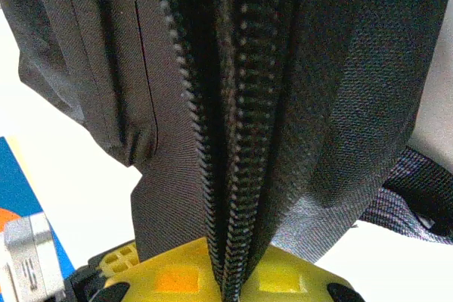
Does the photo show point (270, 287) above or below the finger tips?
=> below
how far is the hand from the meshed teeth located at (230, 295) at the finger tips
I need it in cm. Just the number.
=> 2.5
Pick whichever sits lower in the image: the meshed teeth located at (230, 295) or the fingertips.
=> the meshed teeth located at (230, 295)
